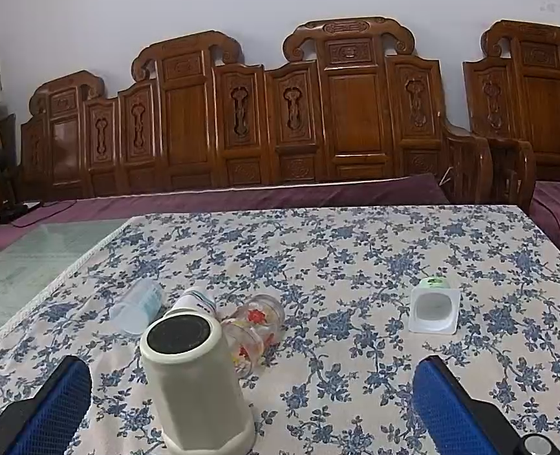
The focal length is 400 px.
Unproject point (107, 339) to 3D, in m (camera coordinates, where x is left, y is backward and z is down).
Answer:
(0.244, -0.513, 0.158)

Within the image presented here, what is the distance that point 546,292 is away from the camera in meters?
0.505

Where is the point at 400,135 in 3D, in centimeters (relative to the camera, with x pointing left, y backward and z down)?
(-46.3, -145.2, -35.4)

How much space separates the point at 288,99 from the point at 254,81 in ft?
0.533

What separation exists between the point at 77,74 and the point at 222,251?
1.526m

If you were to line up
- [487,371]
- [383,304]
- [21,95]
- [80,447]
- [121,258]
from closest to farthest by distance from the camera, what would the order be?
[80,447]
[487,371]
[383,304]
[121,258]
[21,95]

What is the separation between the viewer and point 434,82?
1389mm

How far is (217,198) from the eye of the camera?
146.6 cm

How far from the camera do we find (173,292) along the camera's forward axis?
630 mm

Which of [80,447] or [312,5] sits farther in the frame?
[312,5]

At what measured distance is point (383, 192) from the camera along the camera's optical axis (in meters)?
1.296

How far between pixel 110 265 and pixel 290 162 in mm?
948

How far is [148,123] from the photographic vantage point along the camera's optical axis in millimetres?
1675

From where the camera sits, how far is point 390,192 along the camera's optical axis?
1.288 meters

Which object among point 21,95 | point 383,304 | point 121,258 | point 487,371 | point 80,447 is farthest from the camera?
point 21,95

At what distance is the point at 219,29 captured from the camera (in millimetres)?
1546

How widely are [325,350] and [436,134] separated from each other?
120.9 centimetres

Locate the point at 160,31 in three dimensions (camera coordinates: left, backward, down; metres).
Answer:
(0.521, -1.589, -0.895)

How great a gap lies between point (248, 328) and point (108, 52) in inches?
68.91

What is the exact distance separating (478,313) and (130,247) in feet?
2.279

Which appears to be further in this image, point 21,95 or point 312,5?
point 21,95

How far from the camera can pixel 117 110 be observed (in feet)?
5.586

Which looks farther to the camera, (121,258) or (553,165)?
(553,165)
